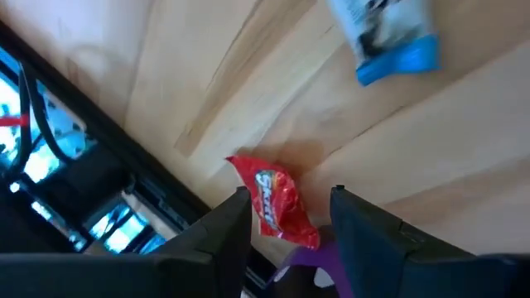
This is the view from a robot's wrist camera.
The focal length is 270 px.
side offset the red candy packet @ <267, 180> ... Left by 10 millimeters.
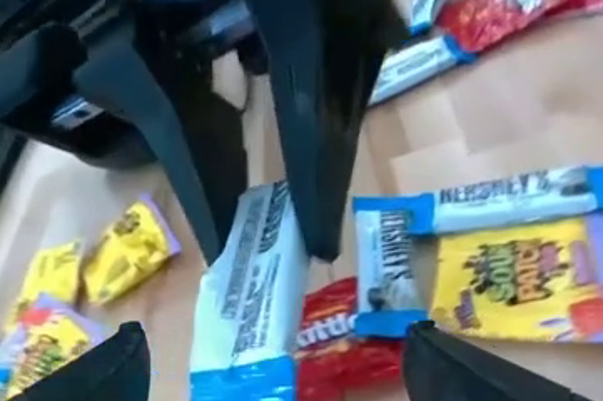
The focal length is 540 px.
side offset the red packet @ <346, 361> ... Right by 43 millimeters.
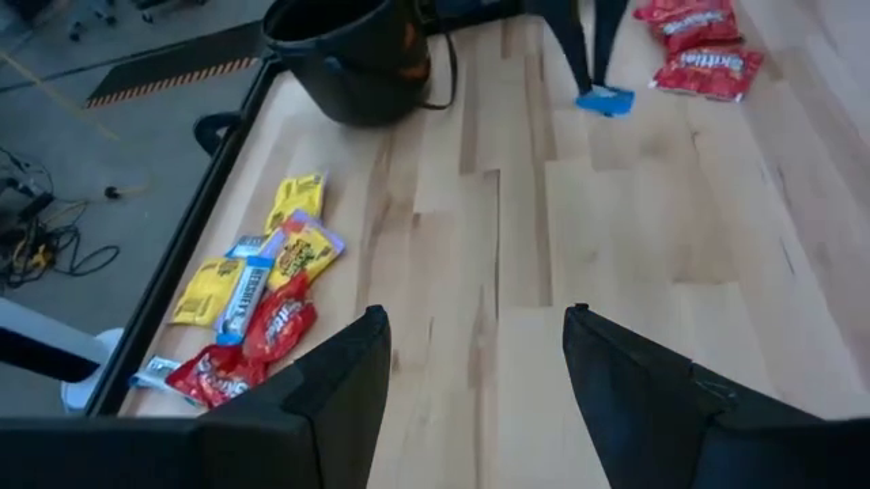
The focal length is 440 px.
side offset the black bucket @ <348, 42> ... Left by 99 millimeters.
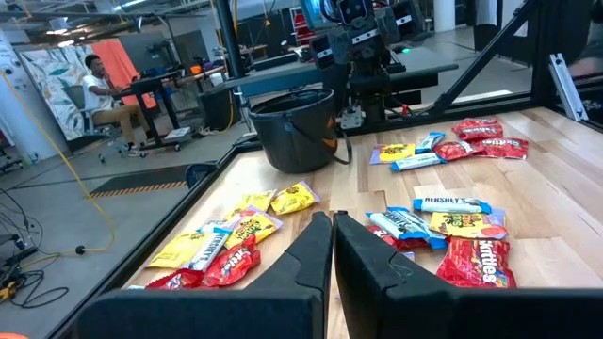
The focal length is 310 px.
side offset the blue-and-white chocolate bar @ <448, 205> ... Right by 180 millimeters.
